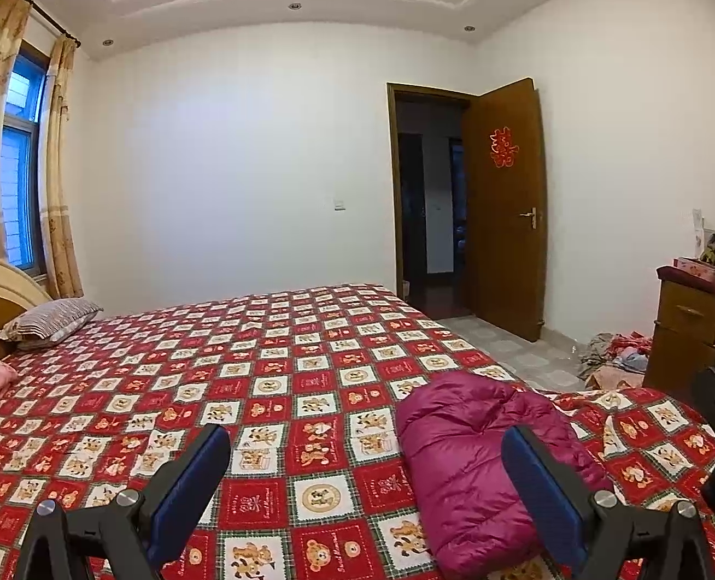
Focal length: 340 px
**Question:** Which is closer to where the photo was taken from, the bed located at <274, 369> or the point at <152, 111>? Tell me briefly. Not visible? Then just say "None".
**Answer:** The bed located at <274, 369>.

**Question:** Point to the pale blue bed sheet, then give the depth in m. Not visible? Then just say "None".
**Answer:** None

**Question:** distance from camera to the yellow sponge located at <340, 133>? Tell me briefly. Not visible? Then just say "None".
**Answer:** None

